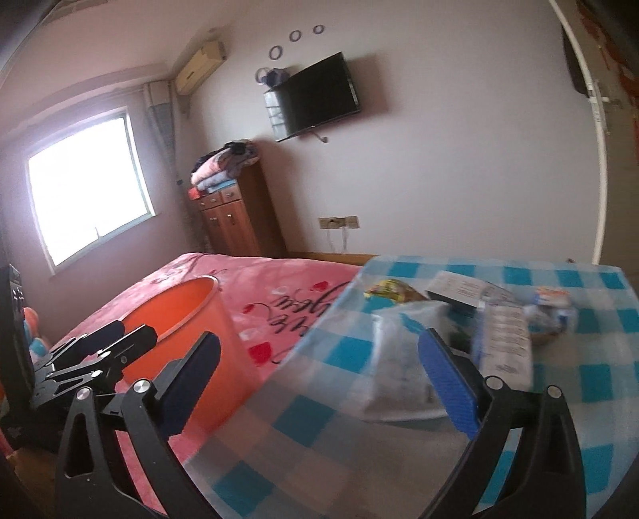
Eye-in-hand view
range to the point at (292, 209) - 2.06 m.
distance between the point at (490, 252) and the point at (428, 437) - 1.42 m.
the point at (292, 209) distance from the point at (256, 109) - 0.94 m.
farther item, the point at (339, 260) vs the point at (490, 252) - The point at (339, 260).
